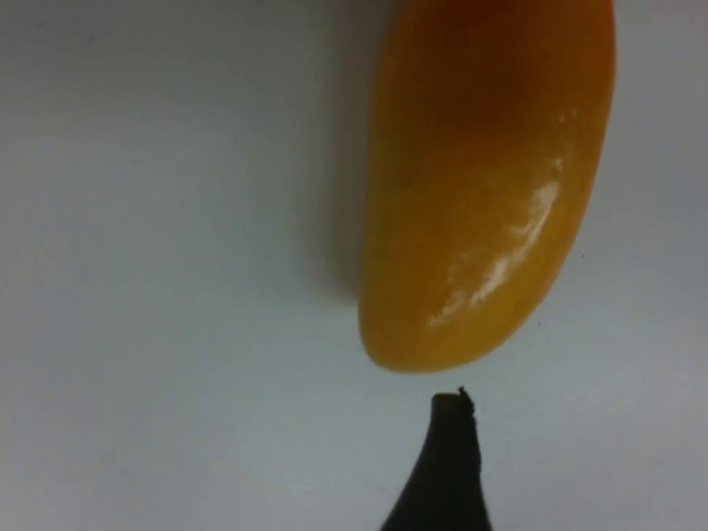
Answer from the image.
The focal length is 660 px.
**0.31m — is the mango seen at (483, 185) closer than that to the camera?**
yep

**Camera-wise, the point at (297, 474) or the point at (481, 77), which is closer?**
the point at (481, 77)

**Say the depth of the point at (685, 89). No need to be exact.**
approx. 0.24m

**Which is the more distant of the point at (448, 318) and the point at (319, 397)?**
the point at (319, 397)

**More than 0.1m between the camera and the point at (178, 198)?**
yep

